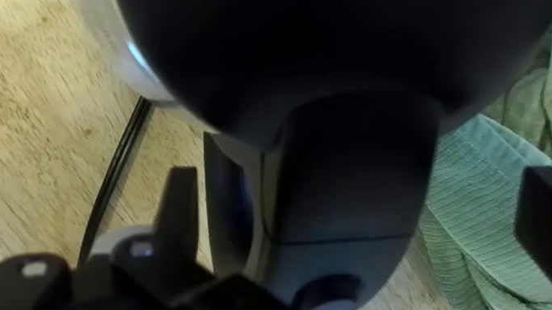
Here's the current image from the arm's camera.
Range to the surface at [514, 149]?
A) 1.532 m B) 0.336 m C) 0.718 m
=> B
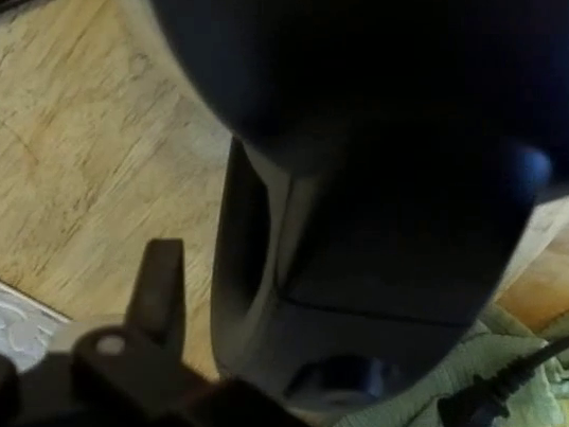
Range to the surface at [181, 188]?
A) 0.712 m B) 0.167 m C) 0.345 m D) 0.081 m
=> C
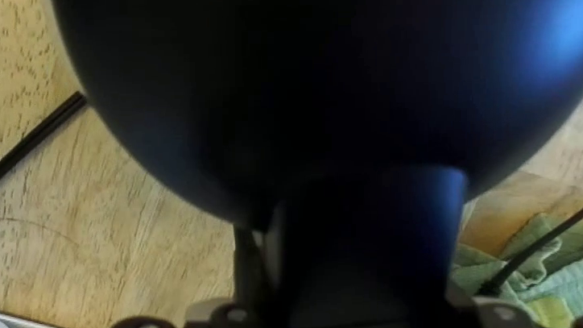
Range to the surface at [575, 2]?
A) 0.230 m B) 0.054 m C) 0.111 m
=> C
